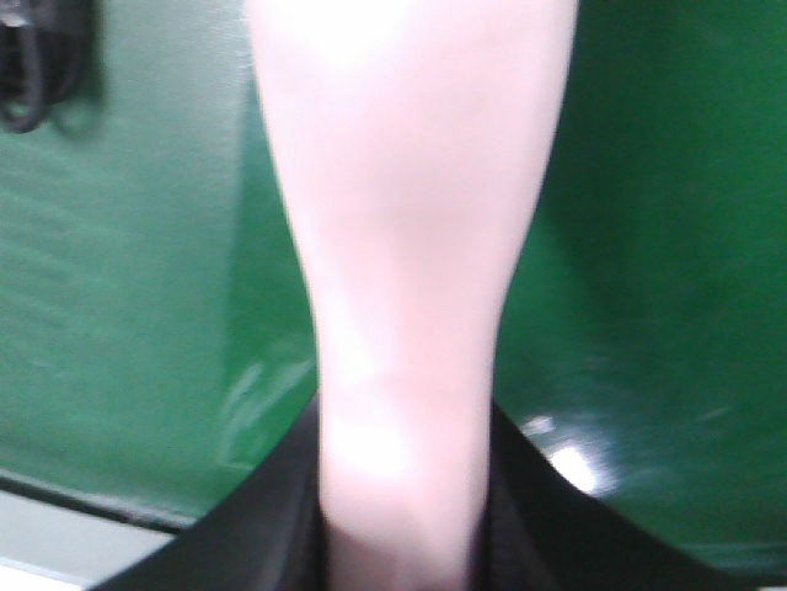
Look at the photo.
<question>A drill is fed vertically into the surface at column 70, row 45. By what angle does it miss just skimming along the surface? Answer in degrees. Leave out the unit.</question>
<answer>13</answer>
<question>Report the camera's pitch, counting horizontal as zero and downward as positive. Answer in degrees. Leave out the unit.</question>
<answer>70</answer>
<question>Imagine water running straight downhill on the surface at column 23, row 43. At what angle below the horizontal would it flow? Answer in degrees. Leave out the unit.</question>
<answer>31</answer>
